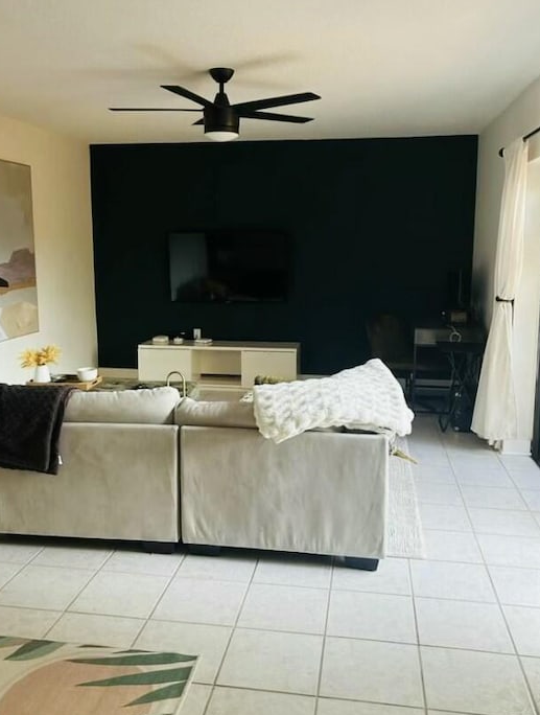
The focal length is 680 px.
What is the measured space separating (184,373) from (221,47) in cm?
381

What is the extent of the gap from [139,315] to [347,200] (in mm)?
2550

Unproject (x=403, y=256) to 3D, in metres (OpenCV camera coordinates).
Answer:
(1.35, -1.02, 6.95)

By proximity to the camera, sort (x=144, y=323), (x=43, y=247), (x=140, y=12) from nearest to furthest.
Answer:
(x=140, y=12), (x=43, y=247), (x=144, y=323)

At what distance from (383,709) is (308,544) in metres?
1.01

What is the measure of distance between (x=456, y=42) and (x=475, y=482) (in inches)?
102

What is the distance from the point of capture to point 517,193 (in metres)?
4.62

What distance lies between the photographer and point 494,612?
286 centimetres

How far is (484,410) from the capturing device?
499 cm

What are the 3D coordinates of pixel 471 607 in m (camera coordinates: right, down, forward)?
(0.84, 1.04, 2.89)

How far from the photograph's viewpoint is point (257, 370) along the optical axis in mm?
6895

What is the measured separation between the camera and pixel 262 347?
6.90 meters

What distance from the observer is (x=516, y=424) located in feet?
16.1

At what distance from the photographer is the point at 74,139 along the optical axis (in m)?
6.83

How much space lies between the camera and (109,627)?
8.89 ft

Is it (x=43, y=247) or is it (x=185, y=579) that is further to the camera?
(x=43, y=247)

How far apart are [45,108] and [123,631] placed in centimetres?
415

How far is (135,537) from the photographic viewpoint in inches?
131

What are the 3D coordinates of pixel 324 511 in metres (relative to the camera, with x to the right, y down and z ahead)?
(0.25, 0.71, 3.18)

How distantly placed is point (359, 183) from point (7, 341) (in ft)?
12.1

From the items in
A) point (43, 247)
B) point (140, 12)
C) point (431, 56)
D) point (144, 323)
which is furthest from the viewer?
point (144, 323)

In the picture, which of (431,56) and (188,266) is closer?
(431,56)

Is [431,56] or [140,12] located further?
[431,56]
